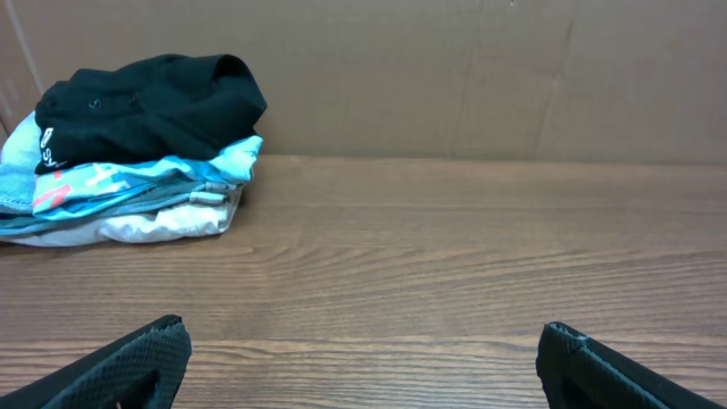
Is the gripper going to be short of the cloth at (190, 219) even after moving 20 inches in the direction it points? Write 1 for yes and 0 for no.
0
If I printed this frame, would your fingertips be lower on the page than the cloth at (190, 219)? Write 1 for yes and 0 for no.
1.
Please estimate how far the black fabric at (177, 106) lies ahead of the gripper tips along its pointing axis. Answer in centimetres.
Roughly 33.3 centimetres.
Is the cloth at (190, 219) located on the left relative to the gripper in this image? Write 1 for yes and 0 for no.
1
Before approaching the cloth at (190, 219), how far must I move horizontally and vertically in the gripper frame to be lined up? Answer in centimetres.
Move 18.5 centimetres left and 11.3 centimetres down.
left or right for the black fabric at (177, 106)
I'm going with left.
